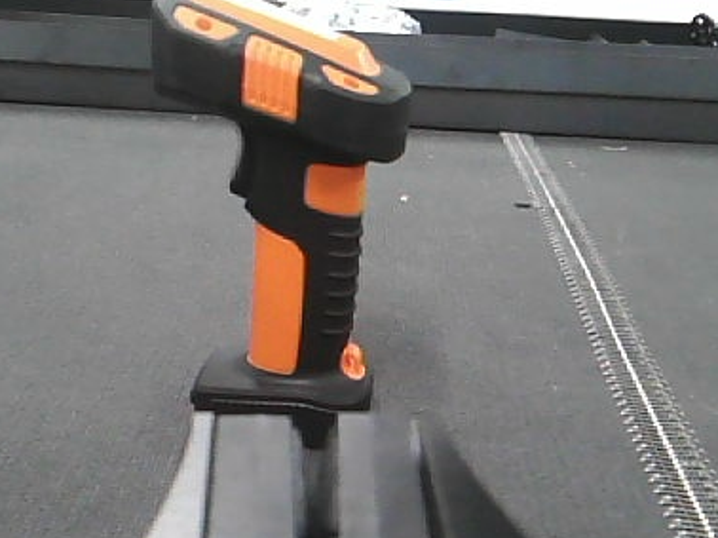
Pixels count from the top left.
can see the scanner: true
camera range to the spot at pixel 466,223: 67.2 cm
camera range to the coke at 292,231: no coke in view
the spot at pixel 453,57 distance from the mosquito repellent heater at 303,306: not in view
the spot at pixel 293,219 camera range: 37.8 cm
